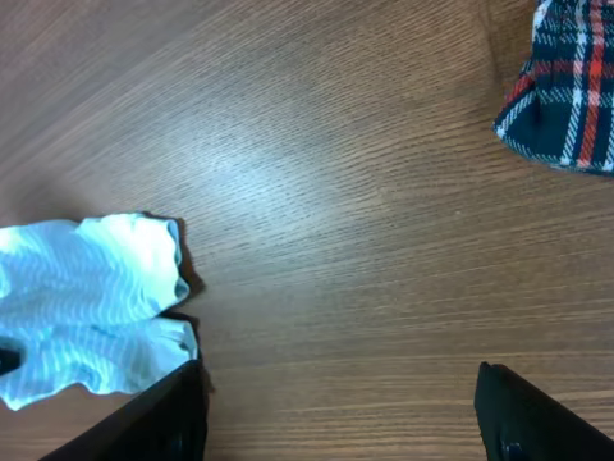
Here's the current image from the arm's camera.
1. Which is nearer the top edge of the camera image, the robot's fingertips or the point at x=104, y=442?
The robot's fingertips.
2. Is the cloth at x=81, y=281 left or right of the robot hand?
Left.
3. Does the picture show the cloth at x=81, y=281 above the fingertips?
Yes.
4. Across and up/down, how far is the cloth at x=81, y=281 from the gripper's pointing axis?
Left 8.8 inches, down 4.3 inches.
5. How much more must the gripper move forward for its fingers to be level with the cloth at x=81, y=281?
8.6 inches.
